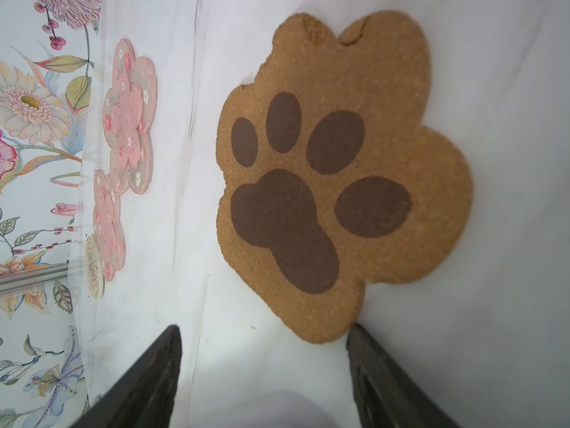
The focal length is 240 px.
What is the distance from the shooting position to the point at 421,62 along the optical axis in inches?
2.95

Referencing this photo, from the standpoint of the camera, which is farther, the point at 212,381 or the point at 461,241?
the point at 212,381

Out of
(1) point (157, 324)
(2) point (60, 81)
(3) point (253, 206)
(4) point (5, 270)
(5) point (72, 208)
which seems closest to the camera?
(3) point (253, 206)

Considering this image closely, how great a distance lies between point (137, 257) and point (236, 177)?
0.665ft

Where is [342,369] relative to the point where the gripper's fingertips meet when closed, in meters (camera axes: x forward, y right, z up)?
(0.010, 0.034, -0.015)

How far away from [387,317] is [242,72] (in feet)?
0.415

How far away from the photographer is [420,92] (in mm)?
75

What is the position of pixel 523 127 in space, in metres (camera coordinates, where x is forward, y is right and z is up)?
(0.066, 0.060, 0.021)

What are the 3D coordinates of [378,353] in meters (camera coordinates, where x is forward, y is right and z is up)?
(0.081, 0.029, -0.041)

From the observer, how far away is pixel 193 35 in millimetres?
150

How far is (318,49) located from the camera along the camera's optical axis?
9.0cm

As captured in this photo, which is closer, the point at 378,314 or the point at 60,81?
the point at 378,314

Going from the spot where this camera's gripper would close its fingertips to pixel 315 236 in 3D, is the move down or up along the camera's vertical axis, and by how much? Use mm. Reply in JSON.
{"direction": "up", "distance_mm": 38}

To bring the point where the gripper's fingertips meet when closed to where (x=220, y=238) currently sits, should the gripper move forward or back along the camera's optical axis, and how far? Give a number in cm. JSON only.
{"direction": "forward", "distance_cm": 4.4}

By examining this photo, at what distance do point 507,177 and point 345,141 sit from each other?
1.73 inches

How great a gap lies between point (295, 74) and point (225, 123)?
0.162 feet

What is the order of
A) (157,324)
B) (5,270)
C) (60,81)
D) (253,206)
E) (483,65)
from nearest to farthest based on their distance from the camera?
(483,65)
(253,206)
(157,324)
(60,81)
(5,270)

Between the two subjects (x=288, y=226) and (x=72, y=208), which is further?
(x=72, y=208)

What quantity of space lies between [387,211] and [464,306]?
0.033 m

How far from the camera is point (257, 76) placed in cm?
11.4

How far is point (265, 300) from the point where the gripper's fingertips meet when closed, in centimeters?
2.8

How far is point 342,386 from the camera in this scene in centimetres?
10.7

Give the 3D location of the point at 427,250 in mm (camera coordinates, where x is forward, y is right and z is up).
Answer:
(77, 42, -10)

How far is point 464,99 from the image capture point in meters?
0.072

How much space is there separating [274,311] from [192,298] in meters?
0.092

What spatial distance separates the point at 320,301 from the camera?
10.1 centimetres

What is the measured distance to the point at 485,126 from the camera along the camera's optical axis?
7.0 cm
